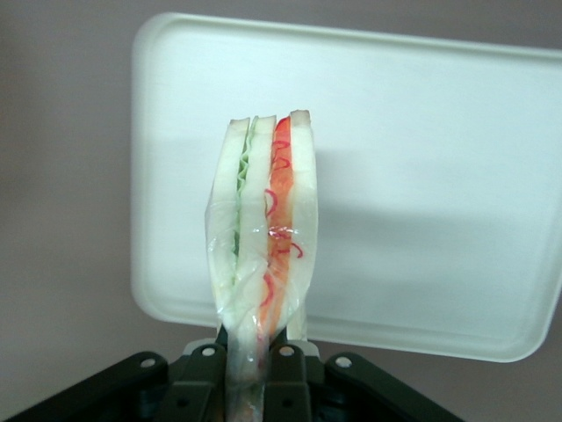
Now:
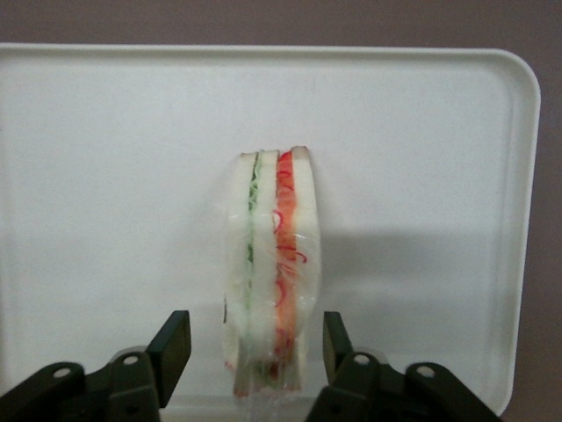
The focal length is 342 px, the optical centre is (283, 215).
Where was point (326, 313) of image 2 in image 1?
on the gripper
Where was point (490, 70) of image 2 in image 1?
out of view
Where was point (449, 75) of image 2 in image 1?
[547, 72]
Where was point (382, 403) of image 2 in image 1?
on the gripper
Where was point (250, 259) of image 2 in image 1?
moved
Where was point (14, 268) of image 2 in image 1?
[165, 197]
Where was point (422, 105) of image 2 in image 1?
[518, 97]
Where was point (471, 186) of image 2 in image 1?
[546, 170]
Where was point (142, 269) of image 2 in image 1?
hidden
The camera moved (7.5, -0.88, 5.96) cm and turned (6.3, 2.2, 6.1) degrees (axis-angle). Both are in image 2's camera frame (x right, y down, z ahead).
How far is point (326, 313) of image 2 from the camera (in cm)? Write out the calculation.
In image 1: it moves with the camera, so can't triangulate
Depth by eye ≈ 14.9 cm
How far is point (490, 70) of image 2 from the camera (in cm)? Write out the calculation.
In image 1: out of view, so can't triangulate
Depth by eye ≈ 22.6 cm
